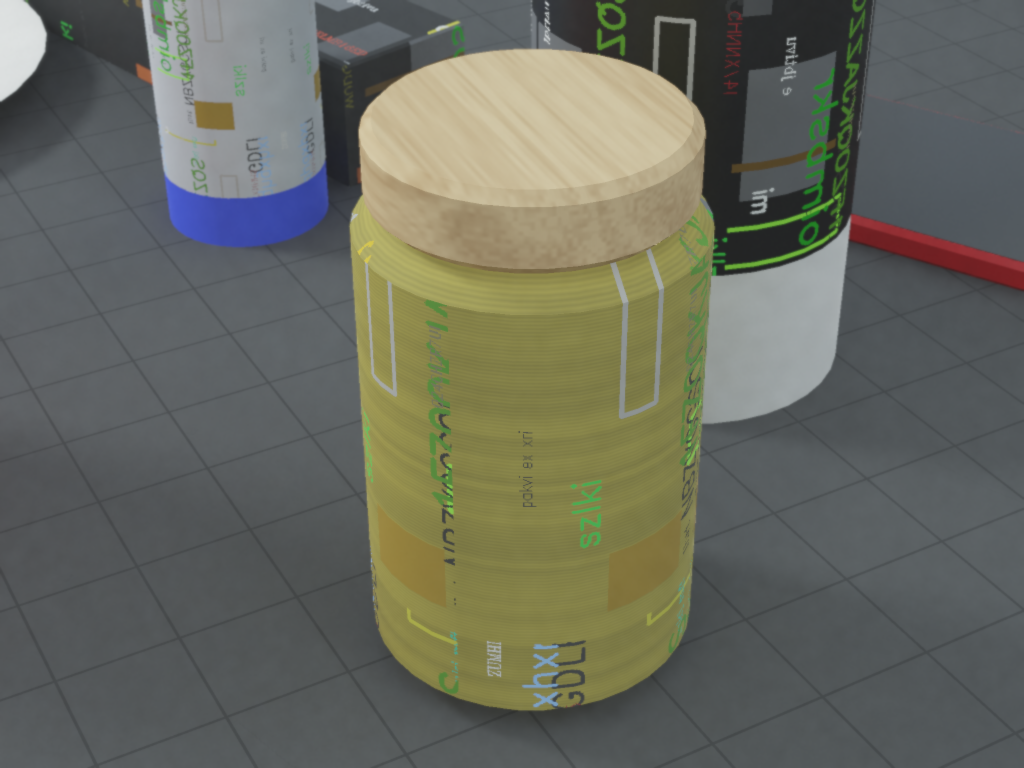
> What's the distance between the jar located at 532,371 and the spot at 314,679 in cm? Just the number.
9.3
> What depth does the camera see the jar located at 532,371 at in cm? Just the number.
29.0
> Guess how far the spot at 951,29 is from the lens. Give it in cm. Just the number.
61.0
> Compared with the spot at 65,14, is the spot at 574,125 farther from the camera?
No.
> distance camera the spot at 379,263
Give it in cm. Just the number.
29.5
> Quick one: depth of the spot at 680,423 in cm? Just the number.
31.2
